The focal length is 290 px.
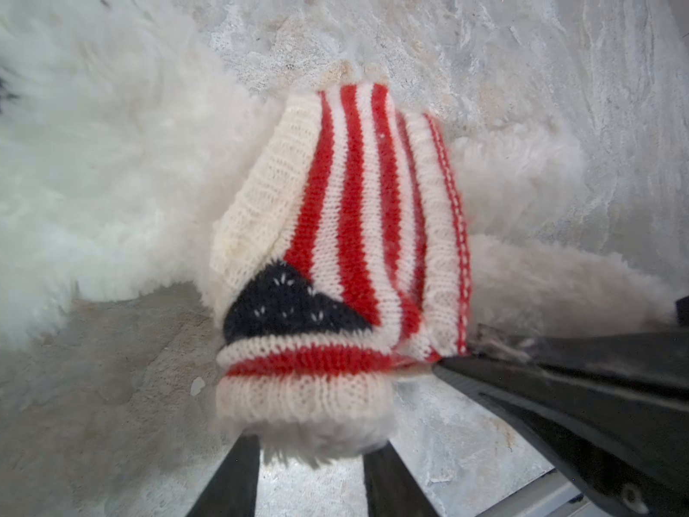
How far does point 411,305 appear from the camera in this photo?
0.311 ft

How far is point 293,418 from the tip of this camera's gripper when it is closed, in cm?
2.5

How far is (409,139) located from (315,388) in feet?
0.369

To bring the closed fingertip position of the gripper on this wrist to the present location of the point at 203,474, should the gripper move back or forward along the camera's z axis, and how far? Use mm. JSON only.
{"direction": "forward", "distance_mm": 52}

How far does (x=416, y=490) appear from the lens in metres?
0.065

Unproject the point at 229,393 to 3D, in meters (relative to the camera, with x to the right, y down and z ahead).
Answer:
(-0.034, 0.037, 0.078)

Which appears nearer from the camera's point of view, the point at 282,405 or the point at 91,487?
the point at 282,405

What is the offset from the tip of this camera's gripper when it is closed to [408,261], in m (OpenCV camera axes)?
(0.034, -0.055, 0.013)

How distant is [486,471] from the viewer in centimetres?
21.2

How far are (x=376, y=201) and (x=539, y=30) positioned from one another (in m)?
0.379

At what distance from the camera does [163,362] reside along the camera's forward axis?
5.75 inches

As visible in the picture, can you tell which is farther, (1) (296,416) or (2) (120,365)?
(2) (120,365)

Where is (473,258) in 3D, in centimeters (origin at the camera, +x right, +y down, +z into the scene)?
(4.6, 0.1, 11.3)

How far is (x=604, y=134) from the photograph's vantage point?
360 millimetres

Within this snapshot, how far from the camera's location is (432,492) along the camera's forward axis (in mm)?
192

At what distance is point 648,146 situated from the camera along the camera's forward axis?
15.30 inches

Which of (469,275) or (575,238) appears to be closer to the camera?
(469,275)

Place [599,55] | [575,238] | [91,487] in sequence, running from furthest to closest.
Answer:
[599,55]
[575,238]
[91,487]

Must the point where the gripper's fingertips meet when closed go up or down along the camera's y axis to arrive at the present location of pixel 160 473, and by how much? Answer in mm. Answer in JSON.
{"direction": "down", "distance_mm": 49}

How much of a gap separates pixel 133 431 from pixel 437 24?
383mm

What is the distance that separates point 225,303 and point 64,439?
0.420ft

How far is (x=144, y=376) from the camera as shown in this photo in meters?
0.141

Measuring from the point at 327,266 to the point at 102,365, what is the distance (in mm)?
140

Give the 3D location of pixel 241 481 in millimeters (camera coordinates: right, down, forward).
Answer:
(-25, 51, 65)

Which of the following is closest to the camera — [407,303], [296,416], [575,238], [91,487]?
[296,416]

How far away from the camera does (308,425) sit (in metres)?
0.071

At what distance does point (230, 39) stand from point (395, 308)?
221 millimetres
